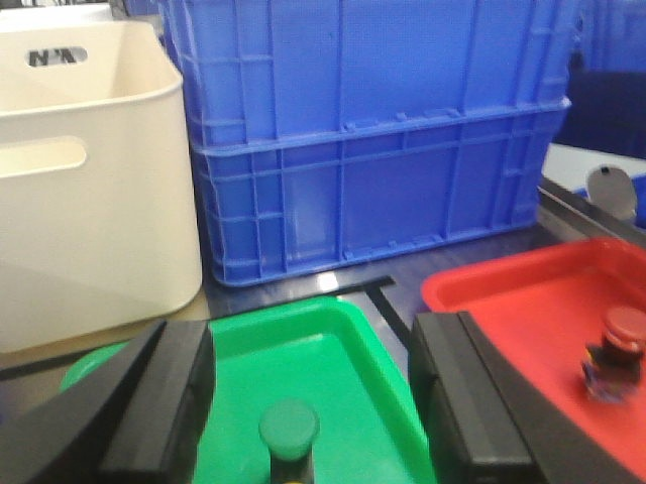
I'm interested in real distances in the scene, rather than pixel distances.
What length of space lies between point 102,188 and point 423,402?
1.201 feet

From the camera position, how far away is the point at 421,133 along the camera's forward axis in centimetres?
51.8

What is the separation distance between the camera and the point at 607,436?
379 mm

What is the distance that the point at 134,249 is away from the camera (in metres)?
0.448

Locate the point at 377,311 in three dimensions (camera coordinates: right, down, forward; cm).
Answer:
(6.9, 9.2, 50.8)

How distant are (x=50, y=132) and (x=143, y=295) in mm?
179

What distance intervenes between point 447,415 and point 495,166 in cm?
53.4

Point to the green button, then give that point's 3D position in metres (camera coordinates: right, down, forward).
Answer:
(289,437), at (-0.012, 0.131, 0.302)

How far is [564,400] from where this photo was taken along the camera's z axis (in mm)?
407

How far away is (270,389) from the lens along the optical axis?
425mm

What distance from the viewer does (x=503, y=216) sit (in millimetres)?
616

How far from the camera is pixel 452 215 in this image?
591 millimetres

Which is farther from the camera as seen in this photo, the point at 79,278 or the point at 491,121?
the point at 491,121

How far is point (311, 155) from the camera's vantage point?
0.489 m

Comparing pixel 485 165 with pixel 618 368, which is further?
pixel 485 165

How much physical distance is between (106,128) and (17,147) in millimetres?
63

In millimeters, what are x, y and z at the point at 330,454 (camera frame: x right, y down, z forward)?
(16, 174, 373)

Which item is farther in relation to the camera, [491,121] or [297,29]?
[491,121]
